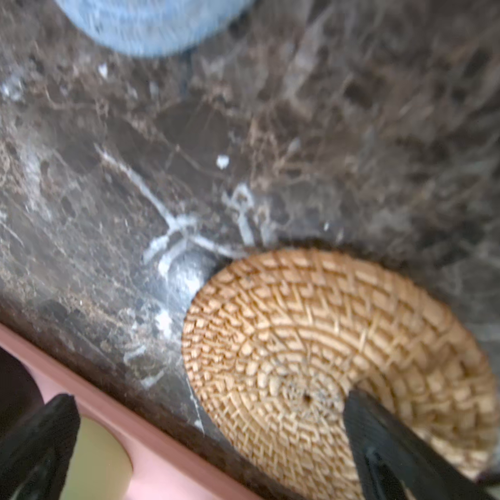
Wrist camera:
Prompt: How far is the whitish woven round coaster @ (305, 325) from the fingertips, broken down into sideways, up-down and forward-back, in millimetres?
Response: 32 right, then 22 up, then 13 forward

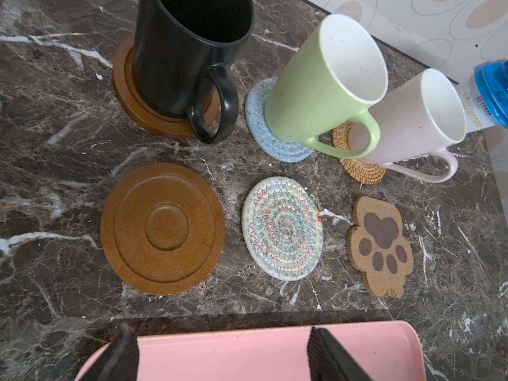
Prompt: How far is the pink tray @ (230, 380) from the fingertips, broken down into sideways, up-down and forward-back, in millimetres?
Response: 7 right, then 148 down, then 73 forward

